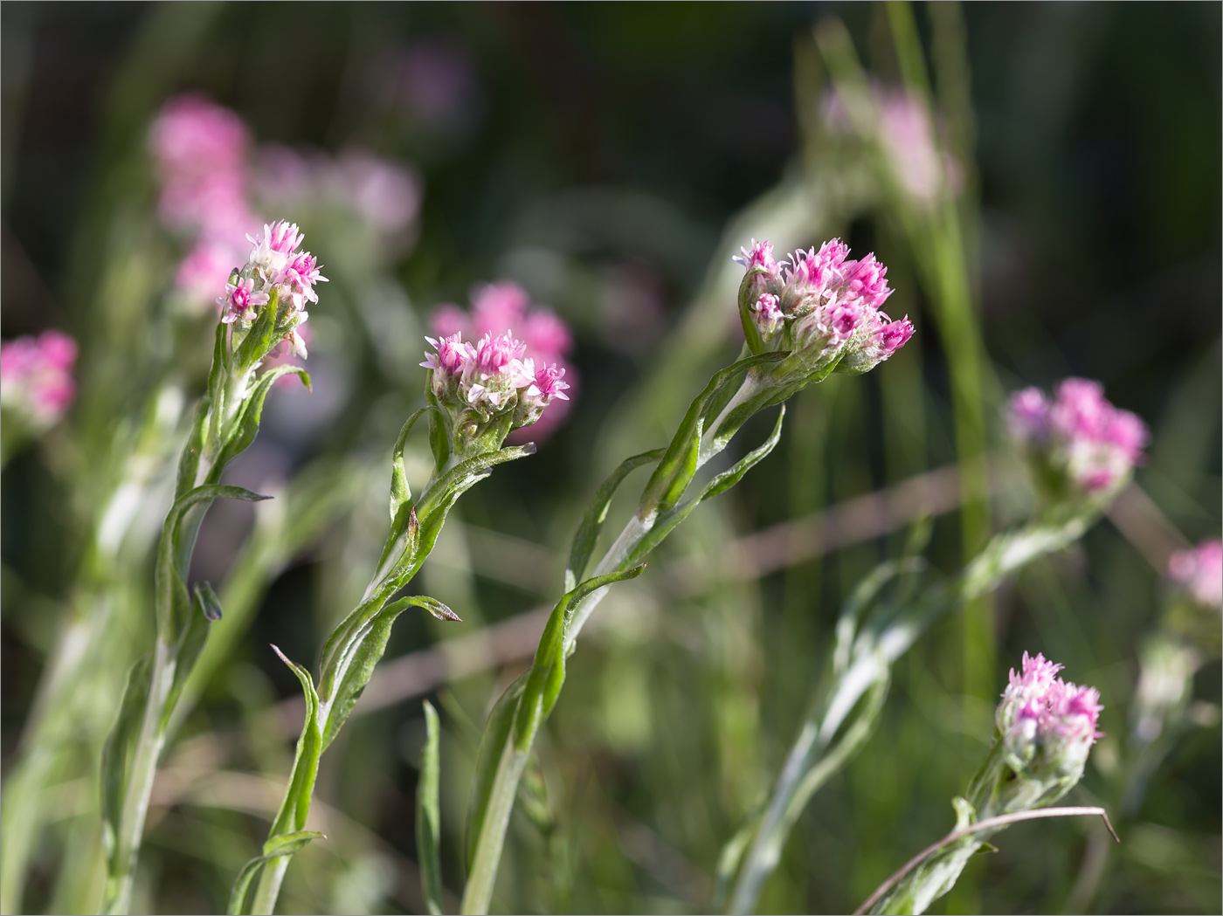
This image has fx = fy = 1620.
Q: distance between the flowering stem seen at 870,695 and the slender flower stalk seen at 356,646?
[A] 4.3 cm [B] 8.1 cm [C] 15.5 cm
B
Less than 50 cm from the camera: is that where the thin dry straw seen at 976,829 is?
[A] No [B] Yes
B
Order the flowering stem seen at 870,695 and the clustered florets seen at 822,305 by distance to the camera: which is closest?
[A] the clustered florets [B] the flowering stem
A
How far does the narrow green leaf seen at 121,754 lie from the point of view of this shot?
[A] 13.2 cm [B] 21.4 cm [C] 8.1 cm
B
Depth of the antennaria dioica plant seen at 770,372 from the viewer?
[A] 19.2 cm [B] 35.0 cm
A
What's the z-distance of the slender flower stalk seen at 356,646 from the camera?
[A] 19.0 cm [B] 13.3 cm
A
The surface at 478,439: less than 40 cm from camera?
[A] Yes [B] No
A
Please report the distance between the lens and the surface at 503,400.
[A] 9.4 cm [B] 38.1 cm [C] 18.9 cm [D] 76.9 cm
C
